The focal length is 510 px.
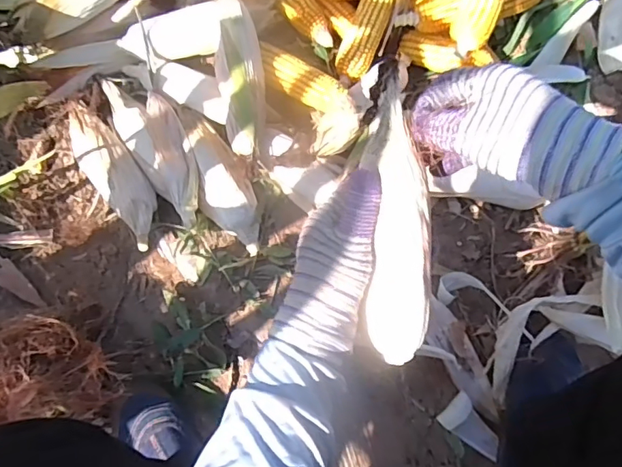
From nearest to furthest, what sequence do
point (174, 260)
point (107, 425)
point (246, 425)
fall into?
point (246, 425), point (107, 425), point (174, 260)

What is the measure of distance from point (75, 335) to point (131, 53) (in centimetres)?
38.7

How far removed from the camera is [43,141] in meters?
0.727

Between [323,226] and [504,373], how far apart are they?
1.369 ft

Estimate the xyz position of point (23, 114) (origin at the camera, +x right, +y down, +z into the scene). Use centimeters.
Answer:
(-42.2, -17.4, 72.2)

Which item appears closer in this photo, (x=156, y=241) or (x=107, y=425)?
(x=107, y=425)

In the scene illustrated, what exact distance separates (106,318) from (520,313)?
52.4 cm

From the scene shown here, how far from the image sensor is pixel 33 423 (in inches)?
12.03

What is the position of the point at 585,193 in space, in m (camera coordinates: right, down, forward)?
(0.146, -0.021, 0.276)

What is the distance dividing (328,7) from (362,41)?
80 mm

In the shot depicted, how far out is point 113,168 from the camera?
0.653 m

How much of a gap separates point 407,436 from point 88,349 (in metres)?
0.407

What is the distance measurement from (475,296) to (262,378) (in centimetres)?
44.6

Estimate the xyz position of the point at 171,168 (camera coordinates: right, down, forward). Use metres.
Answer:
(-0.187, -0.088, 0.670)

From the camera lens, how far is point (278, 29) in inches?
29.10

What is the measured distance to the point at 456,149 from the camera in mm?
309

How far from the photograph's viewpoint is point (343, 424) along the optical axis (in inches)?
26.03

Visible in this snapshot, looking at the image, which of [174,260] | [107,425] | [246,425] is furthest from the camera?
[174,260]

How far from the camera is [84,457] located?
32.0 centimetres

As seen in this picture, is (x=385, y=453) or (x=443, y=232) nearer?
(x=385, y=453)

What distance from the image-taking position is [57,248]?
0.701 metres

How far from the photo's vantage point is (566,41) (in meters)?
0.699

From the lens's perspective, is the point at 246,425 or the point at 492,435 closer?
the point at 246,425
